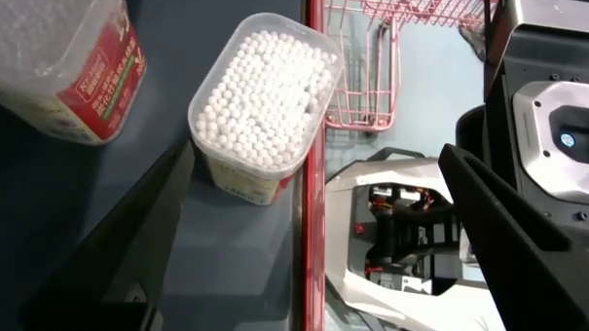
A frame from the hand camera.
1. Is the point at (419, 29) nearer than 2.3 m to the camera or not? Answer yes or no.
yes
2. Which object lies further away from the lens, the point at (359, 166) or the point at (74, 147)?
point at (359, 166)
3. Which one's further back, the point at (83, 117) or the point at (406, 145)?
point at (406, 145)
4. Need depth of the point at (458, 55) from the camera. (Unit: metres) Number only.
1.50
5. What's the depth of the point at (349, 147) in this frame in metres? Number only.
1.20
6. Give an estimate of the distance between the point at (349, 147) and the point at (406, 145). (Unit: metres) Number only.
0.25
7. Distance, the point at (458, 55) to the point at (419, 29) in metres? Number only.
0.22
